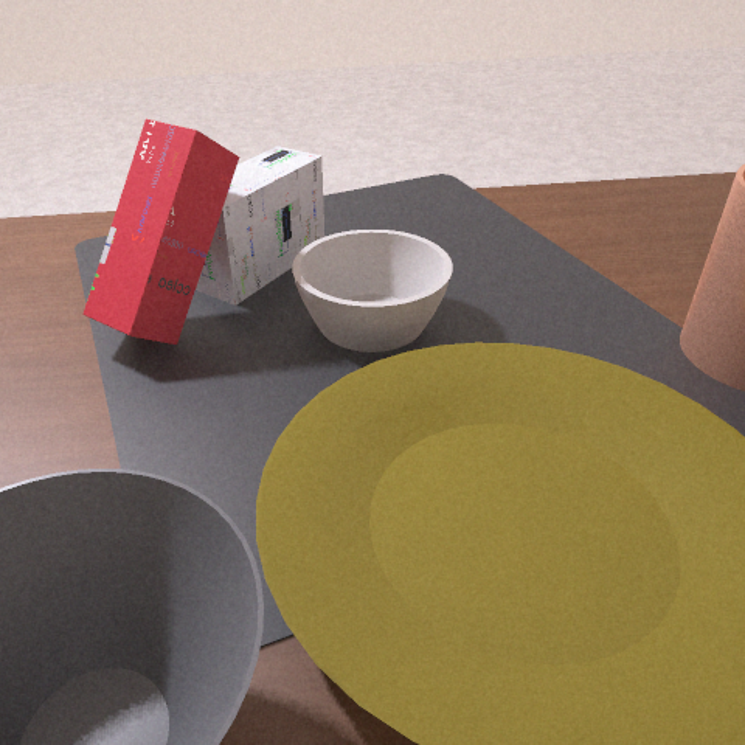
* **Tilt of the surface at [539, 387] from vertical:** 68 deg
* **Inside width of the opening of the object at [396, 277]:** 0.091 meters
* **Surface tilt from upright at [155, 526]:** 27 deg
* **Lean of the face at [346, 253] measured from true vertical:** 17 deg
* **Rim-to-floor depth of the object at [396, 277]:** 0.041 meters
